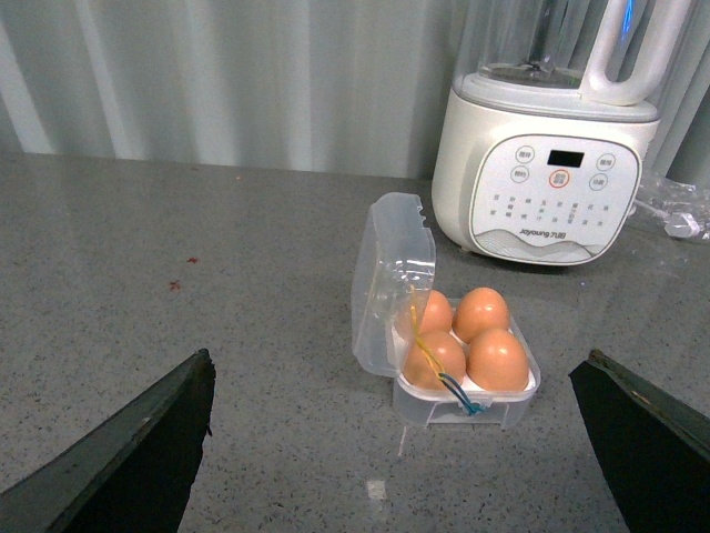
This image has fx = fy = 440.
Let me know the depth of the box at (395,265).

In camera coordinates, the box at (395,265) has a depth of 24.7 centimetres.

width of the egg at (496,365)?

The real width of the egg at (496,365) is roughly 3.8 centimetres.

